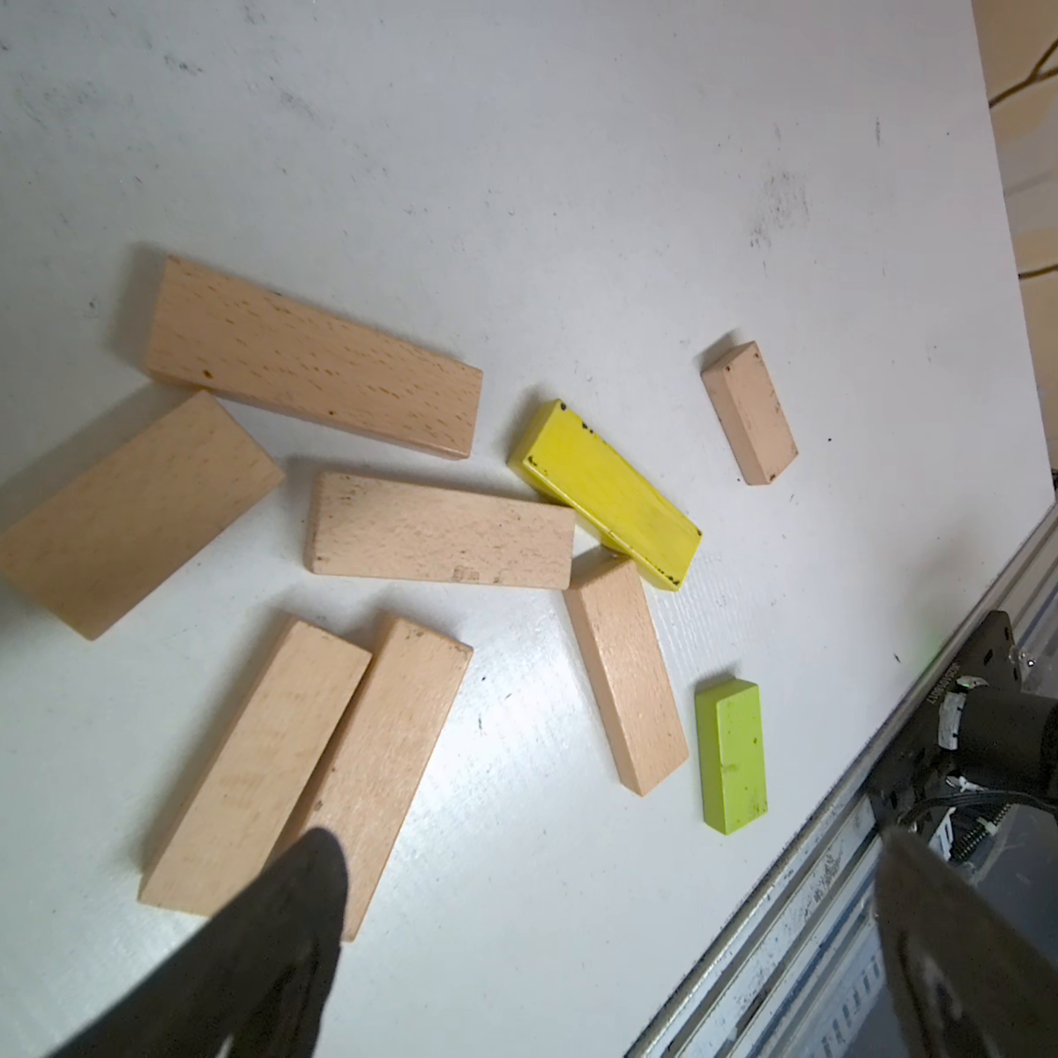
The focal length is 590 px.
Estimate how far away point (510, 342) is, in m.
0.222
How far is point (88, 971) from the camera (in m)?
0.152
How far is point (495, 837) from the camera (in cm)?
21.8
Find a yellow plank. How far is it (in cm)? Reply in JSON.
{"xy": [610, 494], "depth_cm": 23.1}
